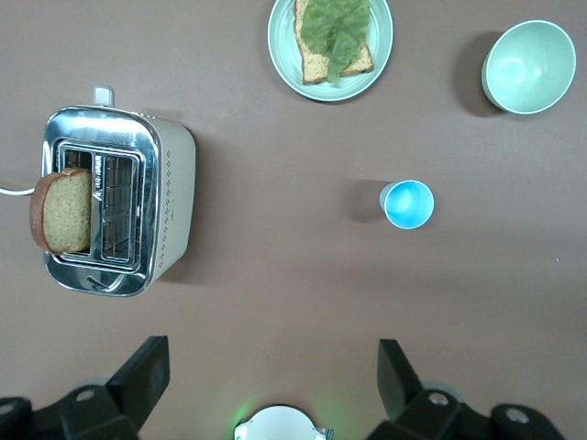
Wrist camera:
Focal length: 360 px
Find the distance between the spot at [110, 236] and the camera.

48.2 centimeters.

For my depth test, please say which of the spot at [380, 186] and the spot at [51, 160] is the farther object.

The spot at [380, 186].

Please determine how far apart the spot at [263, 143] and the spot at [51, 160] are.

31.3 centimeters.

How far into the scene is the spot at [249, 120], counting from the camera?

61.3 centimeters.

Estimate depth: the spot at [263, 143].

62.0 centimeters.

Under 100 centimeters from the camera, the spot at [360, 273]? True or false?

True.

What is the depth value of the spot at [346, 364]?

70.3 centimeters.

